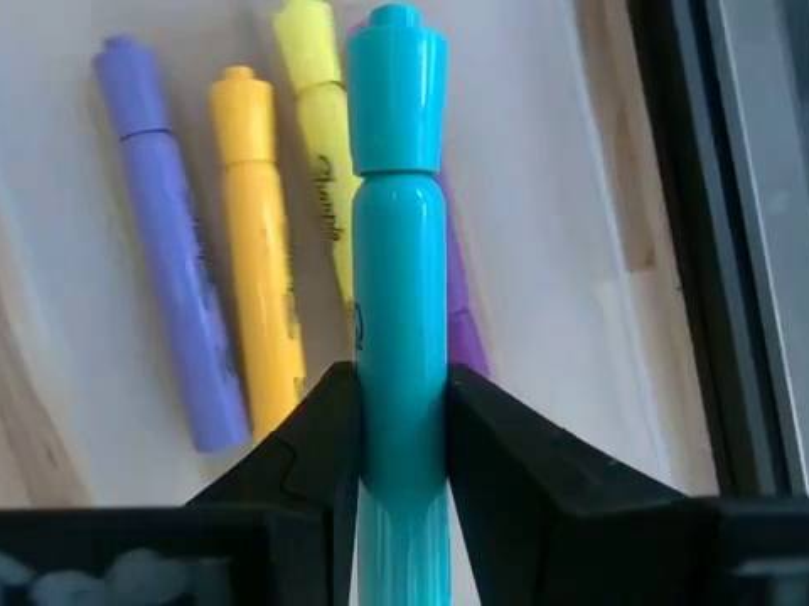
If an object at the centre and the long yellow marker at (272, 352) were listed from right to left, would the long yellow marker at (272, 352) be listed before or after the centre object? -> After.
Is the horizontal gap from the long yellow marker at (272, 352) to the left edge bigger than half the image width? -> No.
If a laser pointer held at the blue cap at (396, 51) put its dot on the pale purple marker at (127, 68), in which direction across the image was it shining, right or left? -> Left.
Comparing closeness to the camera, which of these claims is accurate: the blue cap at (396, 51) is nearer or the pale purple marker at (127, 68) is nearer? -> The blue cap is nearer.
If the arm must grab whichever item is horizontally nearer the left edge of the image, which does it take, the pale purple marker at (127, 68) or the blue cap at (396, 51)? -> The pale purple marker.
